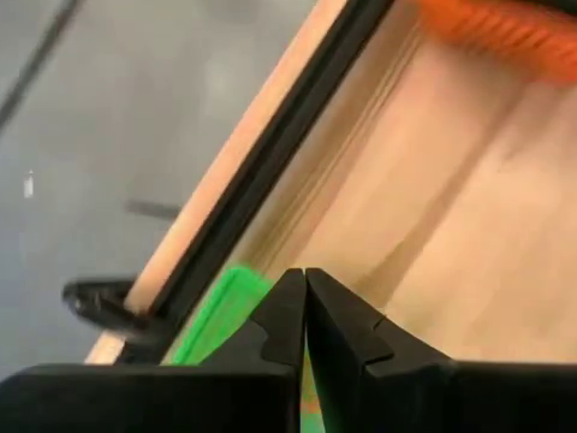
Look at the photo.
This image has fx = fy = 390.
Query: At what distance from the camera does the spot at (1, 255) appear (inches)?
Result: Roughly 50.4 inches
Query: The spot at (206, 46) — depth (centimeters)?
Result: Roughly 120.0 centimeters
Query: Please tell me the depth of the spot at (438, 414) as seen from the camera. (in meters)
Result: Roughly 0.039 meters
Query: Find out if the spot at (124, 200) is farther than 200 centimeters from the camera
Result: Nope
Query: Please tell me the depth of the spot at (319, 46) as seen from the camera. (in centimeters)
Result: Roughly 23.9 centimeters
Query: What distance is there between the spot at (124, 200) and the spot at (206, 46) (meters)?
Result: Roughly 0.543 meters
